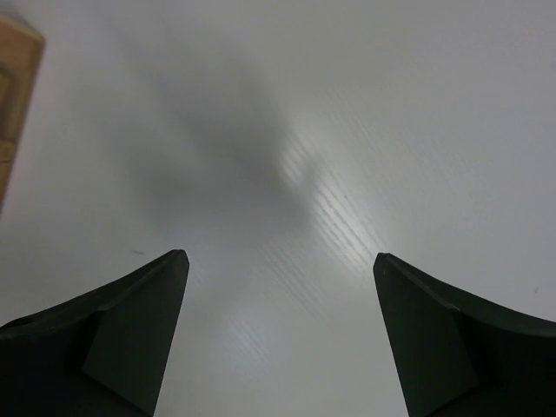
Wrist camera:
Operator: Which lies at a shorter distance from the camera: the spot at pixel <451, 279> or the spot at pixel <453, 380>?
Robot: spot at pixel <453, 380>
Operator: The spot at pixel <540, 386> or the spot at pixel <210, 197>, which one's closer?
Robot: spot at pixel <540, 386>
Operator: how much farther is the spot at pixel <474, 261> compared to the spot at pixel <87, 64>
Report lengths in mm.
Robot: 44
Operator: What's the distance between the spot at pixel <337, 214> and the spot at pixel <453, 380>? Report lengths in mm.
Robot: 198
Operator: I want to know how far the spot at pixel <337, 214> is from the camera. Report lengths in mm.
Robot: 275
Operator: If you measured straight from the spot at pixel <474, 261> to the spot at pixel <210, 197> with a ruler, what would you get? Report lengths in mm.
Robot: 227
